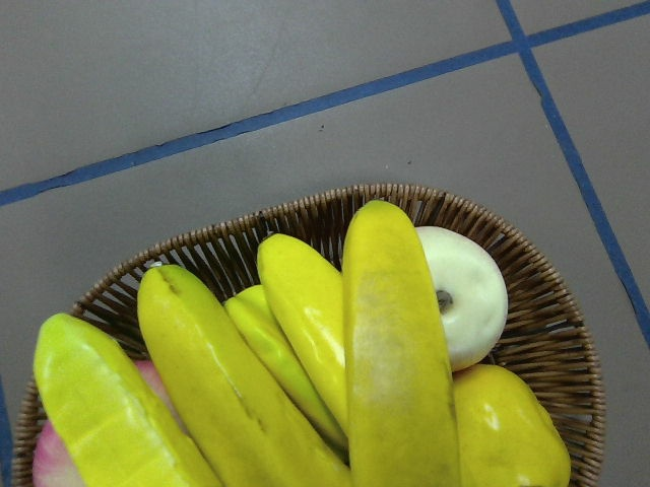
Q: Check: the surface at column 289, row 92 nearer than 20 centimetres to camera?
A: no
Q: Check: the surface at column 71, row 437 nearer than 30 centimetres to camera?
A: yes
Q: Check: the surface at column 413, row 362 nearer than 26 centimetres to camera?
A: yes
Q: Check: the surface at column 46, row 436 nearer than 46 centimetres to camera?
A: yes
